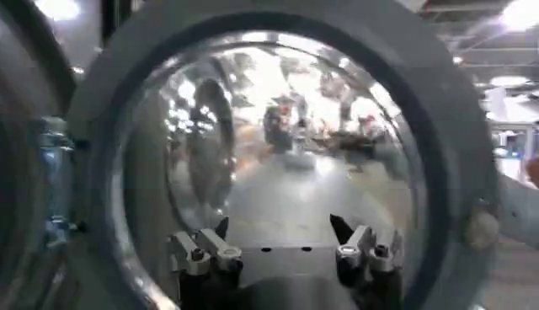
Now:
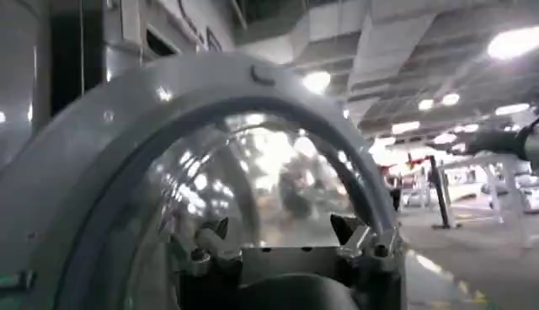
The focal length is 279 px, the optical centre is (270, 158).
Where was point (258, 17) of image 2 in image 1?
out of view
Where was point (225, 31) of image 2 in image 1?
out of view
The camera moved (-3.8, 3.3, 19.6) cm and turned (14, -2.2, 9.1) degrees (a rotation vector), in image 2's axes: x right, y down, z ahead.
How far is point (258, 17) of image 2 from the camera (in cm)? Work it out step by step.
Same point in image 1: out of view, so can't triangulate
Estimated depth ≈ 512.5 cm
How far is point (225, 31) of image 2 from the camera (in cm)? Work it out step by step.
Same point in image 1: out of view, so can't triangulate
Estimated depth ≈ 442.4 cm
